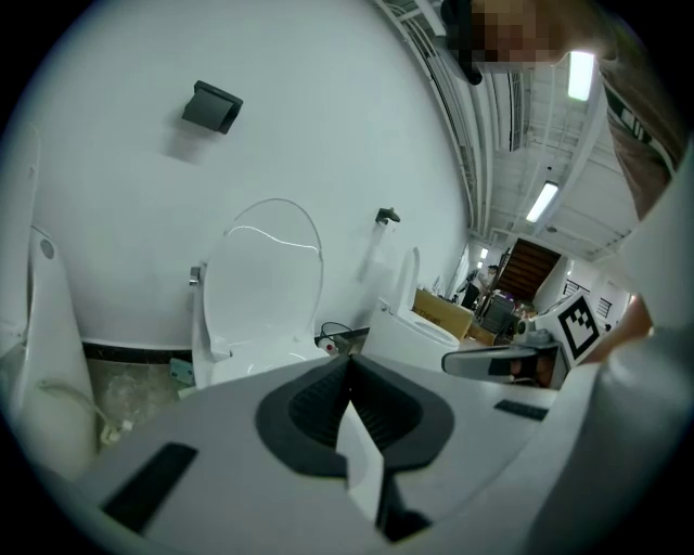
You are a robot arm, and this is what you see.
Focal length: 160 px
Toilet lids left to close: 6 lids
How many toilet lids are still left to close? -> There are 6 lids left to close.
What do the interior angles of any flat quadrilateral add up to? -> They add up to 360 degrees.
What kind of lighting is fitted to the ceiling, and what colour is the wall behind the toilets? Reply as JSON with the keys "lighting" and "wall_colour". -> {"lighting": "bright rectangular ceiling lights", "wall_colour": "white"}
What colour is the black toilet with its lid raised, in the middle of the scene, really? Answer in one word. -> White
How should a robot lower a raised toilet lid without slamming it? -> Hold the edge, lower slowly.
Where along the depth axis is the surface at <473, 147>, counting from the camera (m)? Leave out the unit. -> 1.358
